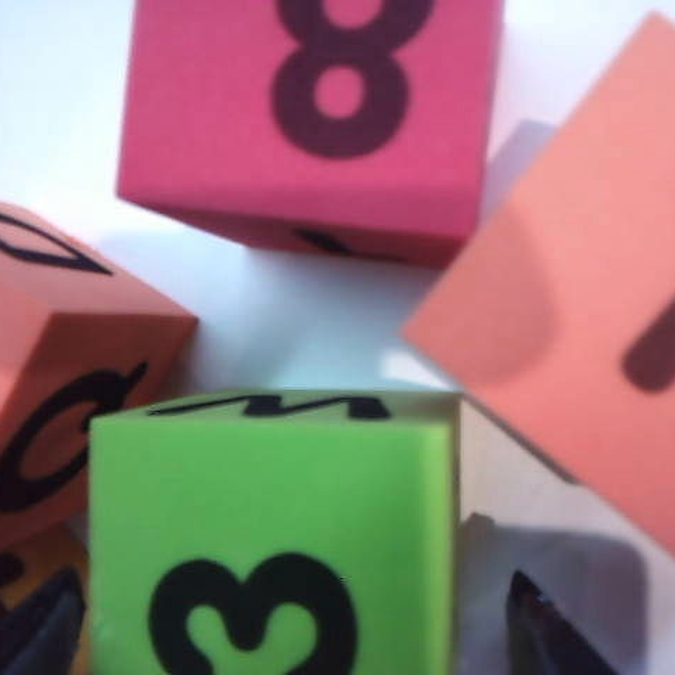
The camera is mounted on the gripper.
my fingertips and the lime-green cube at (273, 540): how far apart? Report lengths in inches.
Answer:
About 0.6in from the lime-green cube at (273, 540).
